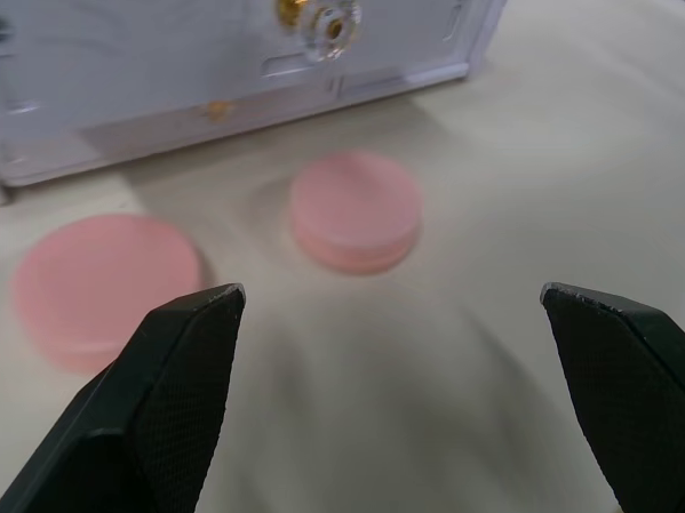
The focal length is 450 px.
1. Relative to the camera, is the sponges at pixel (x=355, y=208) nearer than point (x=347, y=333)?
No.
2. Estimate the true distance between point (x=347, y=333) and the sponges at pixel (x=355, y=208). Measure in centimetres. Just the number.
5.2
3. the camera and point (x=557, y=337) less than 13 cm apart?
Yes.
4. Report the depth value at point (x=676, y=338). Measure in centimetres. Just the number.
6.7
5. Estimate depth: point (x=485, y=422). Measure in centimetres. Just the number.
14.0
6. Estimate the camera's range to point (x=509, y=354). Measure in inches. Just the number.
6.3
